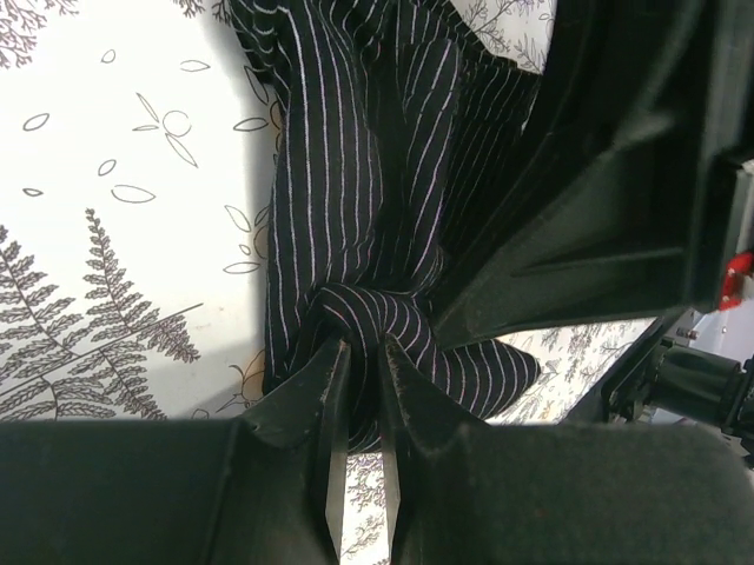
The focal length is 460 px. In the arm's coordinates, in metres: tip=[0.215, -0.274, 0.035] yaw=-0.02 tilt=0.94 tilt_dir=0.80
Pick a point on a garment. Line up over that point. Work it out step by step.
Garment: pixel (404, 120)
Going straight down, the gripper lands at: (327, 328)
Offset right in the image ≈ 0.008 m
Offset up in the image ≈ 0.068 m
Image right, in the arm's axes = (cos(yaw), sin(yaw)) = (cos(-0.02), sin(-0.02)) = (1.000, -0.020)
Image up, in the arm's axes = (-sin(yaw), cos(yaw)) = (0.020, 1.000)
Move = offset right × image right + offset up × image up = 0.008 × (1.000, -0.020) + 0.068 × (0.020, 1.000) = (0.009, 0.068) m
New position = tip + move = (0.215, -0.274) + (0.009, 0.068) = (0.224, -0.206) m
Distance to move = √(0.009² + 0.068²) = 0.069 m
Lined up to begin with (within 0.02 m)? 0.069 ≥ 0.02, so no
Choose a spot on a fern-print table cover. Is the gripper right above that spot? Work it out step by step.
Fern-print table cover: pixel (139, 124)
Going straight down, the gripper lands at: (327, 328)
Offset right in the image ≈ -0.055 m
Offset up in the image ≈ 0.065 m
Image right, in the arm's axes = (cos(yaw), sin(yaw)) = (cos(-0.02), sin(-0.02)) = (1.000, -0.020)
Image up, in the arm's axes = (-sin(yaw), cos(yaw)) = (0.020, 1.000)
Move = offset right × image right + offset up × image up = -0.055 × (1.000, -0.020) + 0.065 × (0.020, 1.000) = (-0.054, 0.066) m
New position = tip + move = (0.215, -0.274) + (-0.054, 0.066) = (0.161, -0.208) m
Distance to move = √((-0.054)² + 0.066²) = 0.085 m
Lined up (within 0.02 m)? 0.085 ≥ 0.02, so no
